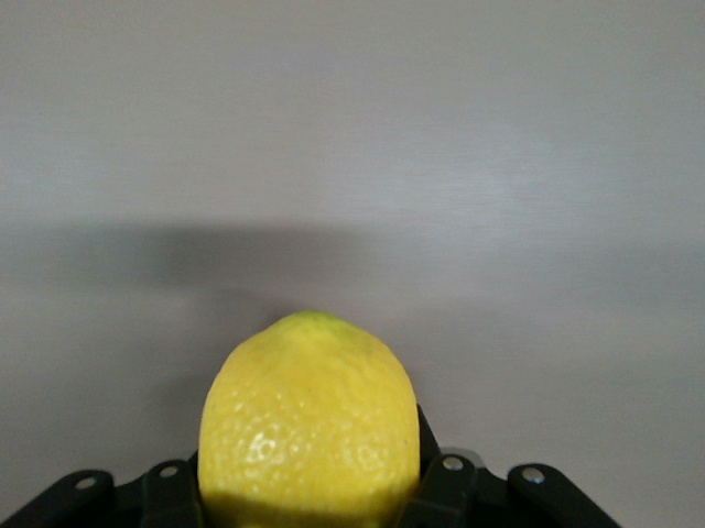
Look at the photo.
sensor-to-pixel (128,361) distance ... 20 centimeters
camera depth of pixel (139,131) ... 19 centimeters
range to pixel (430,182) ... 20 centimeters
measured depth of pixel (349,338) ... 12 centimeters
